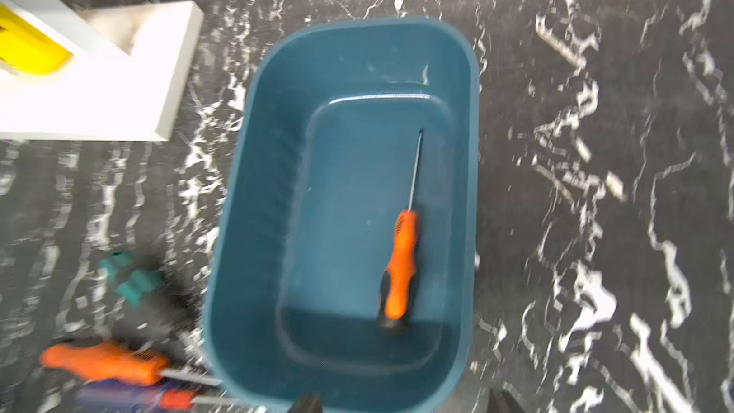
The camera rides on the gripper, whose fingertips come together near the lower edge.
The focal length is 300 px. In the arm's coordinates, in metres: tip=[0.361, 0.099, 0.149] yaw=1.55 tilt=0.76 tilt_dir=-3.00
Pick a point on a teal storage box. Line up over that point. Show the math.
Teal storage box: at (353, 84)
Going straight down, the gripper lands at: (435, 364)
Gap right in the picture ≈ -0.070 m
Gap up in the picture ≈ 0.225 m
Picture right, in the arm's axes = (cos(yaw), sin(yaw)) = (cos(1.55), sin(1.55)) = (0.021, 1.000)
Picture up, in the arm's axes = (-sin(yaw), cos(yaw)) = (-1.000, 0.021)
Move = gap right × picture right + gap up × picture up = -0.070 × (0.021, 1.000) + 0.225 × (-1.000, 0.021) = (-0.226, -0.065) m
Goal = tip + move = (0.361, 0.099) + (-0.226, -0.065) = (0.135, 0.034) m
Length of the move = √((-0.226)² + (-0.065)²) = 0.235 m
Lined up before the move (within 0.02 m)? 0.235 ≥ 0.02, so no
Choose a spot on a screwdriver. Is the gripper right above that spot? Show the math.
Screwdriver: at (398, 284)
Going straight down, the gripper lands at: (435, 364)
Gap right in the picture ≈ -0.024 m
Gap up in the picture ≈ 0.051 m
Picture right, in the arm's axes = (cos(yaw), sin(yaw)) = (cos(1.55), sin(1.55)) = (0.021, 1.000)
Picture up, in the arm's axes = (-sin(yaw), cos(yaw)) = (-1.000, 0.021)
Move = gap right × picture right + gap up × picture up = -0.024 × (0.021, 1.000) + 0.051 × (-1.000, 0.021) = (-0.052, -0.023) m
Goal = tip + move = (0.361, 0.099) + (-0.052, -0.023) = (0.309, 0.076) m
Length of the move = √((-0.052)² + (-0.023)²) = 0.057 m
Lined up (within 0.02 m)? 0.057 ≥ 0.02, so no
